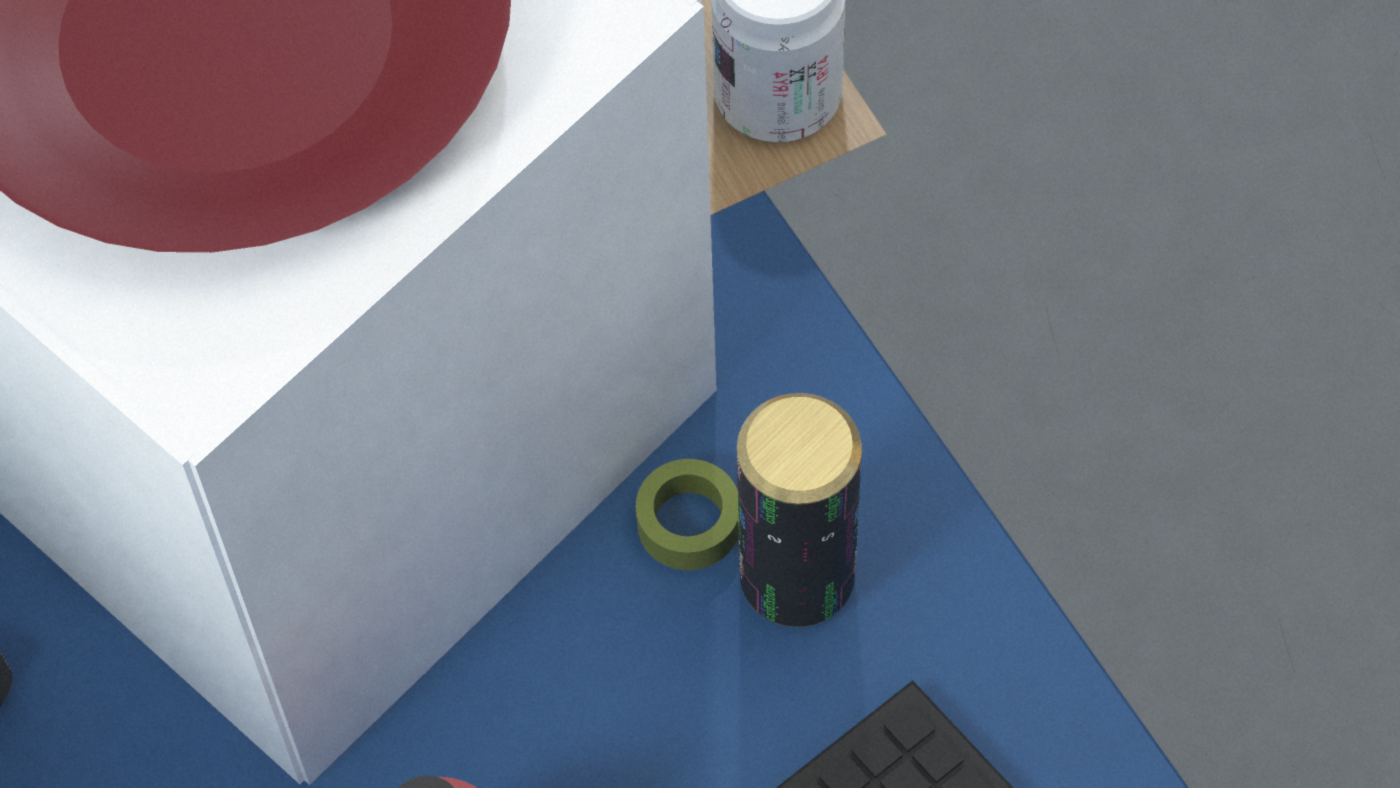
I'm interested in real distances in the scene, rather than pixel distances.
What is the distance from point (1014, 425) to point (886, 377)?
855mm

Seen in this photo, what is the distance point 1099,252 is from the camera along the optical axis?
2.379 metres

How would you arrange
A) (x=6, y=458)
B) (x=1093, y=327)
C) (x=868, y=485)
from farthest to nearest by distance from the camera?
(x=1093, y=327)
(x=868, y=485)
(x=6, y=458)

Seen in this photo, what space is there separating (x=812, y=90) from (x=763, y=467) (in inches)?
10.61

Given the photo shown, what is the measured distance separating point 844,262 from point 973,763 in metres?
1.058

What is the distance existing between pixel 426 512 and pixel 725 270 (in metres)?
0.270

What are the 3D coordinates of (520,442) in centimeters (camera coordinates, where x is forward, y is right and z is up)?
(131.8, -7.7, -2.1)

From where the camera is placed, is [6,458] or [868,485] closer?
[6,458]

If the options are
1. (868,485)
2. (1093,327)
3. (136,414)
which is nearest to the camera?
(136,414)

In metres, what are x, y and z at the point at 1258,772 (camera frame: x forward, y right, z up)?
(2.170, 0.395, -0.268)

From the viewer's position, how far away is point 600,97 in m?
1.173

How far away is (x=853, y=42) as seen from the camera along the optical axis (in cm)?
247.9

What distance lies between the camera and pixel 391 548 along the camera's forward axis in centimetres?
128.1

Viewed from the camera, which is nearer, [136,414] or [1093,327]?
[136,414]

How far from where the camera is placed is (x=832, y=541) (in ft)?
4.367

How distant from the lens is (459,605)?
1.379m

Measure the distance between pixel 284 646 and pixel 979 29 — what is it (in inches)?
53.06

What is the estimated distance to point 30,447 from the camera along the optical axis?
127.9cm

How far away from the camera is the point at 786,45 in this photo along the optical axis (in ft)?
4.775

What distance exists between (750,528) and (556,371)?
112 millimetres

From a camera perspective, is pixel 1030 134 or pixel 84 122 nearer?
pixel 84 122

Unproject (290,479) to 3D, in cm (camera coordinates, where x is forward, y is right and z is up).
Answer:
(116.7, -15.6, -3.3)

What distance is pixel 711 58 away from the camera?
1557mm
